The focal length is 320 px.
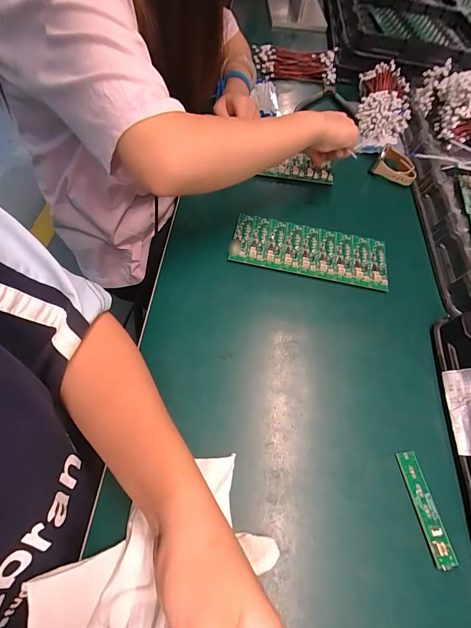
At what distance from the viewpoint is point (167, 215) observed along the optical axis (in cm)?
58.9

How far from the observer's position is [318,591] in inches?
9.36

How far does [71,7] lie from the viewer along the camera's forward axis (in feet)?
0.924

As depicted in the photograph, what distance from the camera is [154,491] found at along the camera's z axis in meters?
0.199

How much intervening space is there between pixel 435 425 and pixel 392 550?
11.8 centimetres

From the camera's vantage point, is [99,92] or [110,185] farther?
[110,185]

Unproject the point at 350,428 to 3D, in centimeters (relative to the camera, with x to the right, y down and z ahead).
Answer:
(10.9, 10.8, 30.0)

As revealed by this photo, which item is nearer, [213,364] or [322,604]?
[322,604]

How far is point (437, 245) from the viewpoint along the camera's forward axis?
0.420m

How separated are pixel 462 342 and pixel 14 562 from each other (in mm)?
419

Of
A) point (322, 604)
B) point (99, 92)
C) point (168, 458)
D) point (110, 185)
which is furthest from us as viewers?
point (110, 185)

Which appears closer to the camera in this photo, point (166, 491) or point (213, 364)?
point (166, 491)

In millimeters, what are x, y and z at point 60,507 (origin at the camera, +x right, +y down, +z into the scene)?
(-126, 139, 229)

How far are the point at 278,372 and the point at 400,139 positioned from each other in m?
0.484

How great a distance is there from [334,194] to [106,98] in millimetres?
335

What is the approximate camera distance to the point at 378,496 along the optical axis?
10.69 inches

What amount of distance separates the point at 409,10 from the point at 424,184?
0.622 metres

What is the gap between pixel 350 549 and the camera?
0.252 m

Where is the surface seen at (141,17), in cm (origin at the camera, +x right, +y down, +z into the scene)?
(-10.0, -31.7, 33.9)

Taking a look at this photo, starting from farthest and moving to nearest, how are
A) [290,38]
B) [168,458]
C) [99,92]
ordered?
[290,38]
[99,92]
[168,458]

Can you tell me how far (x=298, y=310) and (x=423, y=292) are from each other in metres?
0.177

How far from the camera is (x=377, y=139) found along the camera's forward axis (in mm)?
540

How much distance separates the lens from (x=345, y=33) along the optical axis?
651 millimetres
